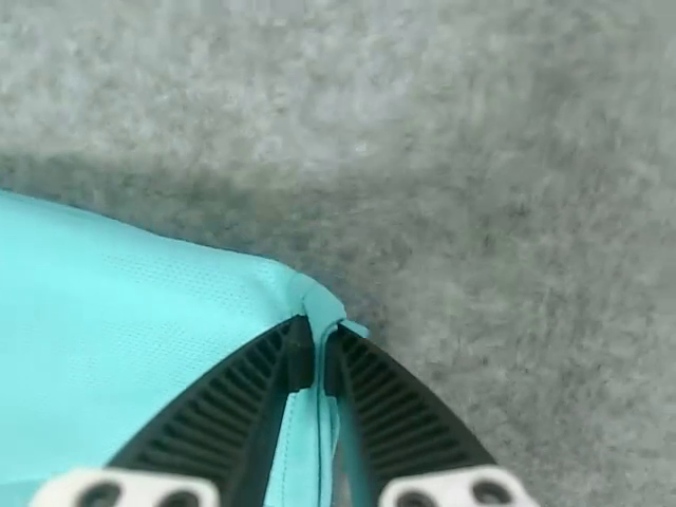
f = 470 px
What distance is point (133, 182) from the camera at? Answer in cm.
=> 17.1 centimeters.
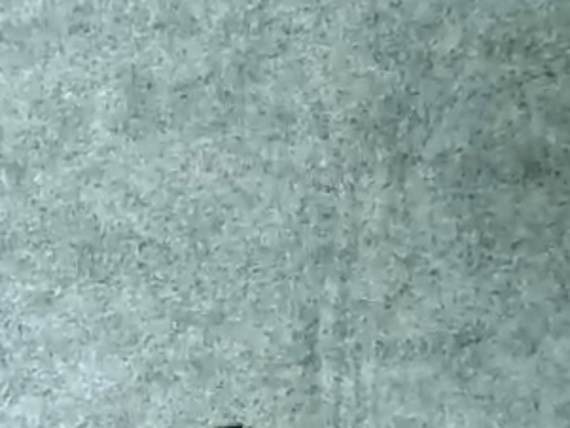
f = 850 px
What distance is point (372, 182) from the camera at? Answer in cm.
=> 23.2 centimeters.
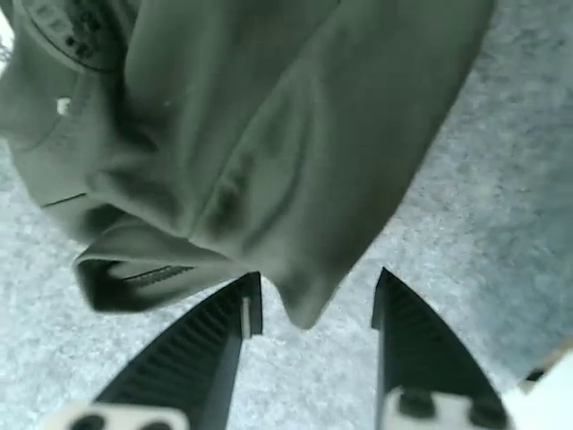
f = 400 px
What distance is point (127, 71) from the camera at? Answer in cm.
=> 14.0 centimeters.
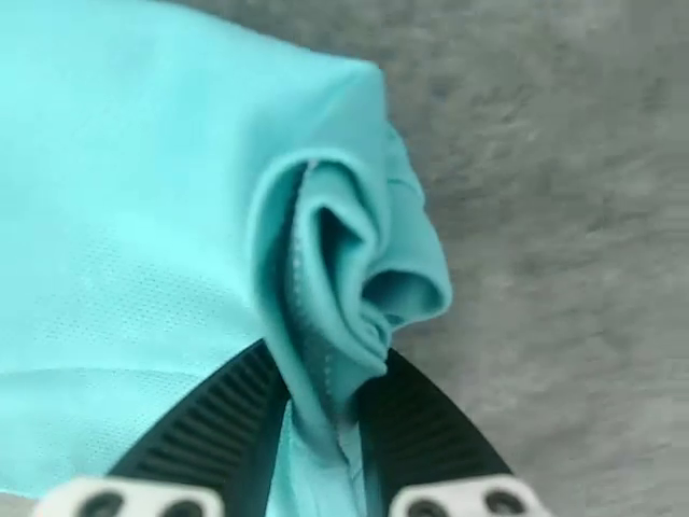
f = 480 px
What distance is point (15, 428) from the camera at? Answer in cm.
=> 15.2 centimeters.
